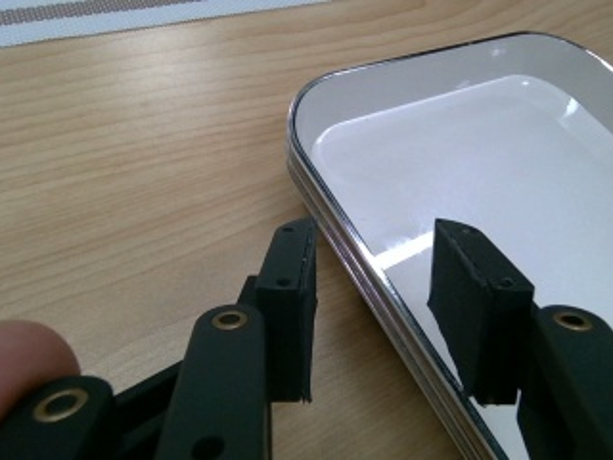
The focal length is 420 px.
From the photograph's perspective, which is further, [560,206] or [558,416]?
[560,206]

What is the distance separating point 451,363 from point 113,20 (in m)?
0.205

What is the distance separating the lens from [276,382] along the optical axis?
0.077 metres

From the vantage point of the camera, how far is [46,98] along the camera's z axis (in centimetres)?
16.7

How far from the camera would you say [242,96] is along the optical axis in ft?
0.593

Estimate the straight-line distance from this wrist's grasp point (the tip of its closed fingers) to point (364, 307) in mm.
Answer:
28

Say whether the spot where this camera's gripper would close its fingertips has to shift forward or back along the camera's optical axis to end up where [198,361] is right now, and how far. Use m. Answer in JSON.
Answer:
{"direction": "back", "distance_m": 0.053}

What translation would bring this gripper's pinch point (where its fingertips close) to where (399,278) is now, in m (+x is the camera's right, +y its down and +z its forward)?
(0.011, 0.008, 0.018)

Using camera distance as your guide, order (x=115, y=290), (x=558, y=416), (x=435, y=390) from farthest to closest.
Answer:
(x=115, y=290) > (x=435, y=390) > (x=558, y=416)

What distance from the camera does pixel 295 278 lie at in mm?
74

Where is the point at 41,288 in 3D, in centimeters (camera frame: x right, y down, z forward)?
(-7.7, 1.7, 12.7)

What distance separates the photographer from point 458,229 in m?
0.086

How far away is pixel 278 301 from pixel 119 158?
0.364 feet

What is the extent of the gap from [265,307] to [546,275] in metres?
0.119

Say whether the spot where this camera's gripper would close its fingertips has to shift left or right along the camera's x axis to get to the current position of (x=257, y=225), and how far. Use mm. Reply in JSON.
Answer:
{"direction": "left", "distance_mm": 35}

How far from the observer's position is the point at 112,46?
188 mm

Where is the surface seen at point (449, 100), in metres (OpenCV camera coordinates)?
(0.064, -0.058, 0.183)

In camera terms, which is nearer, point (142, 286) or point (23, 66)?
point (142, 286)

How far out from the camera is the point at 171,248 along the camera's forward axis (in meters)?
0.139

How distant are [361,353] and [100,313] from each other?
7.7 cm

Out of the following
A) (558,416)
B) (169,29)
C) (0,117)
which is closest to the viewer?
(558,416)

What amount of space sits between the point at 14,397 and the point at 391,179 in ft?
0.429

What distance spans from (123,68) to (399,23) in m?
0.145

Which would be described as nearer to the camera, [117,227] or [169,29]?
[117,227]

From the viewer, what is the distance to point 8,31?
185 mm

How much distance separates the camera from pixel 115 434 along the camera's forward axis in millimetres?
59

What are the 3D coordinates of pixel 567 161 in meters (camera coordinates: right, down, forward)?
(0.116, -0.030, 0.175)
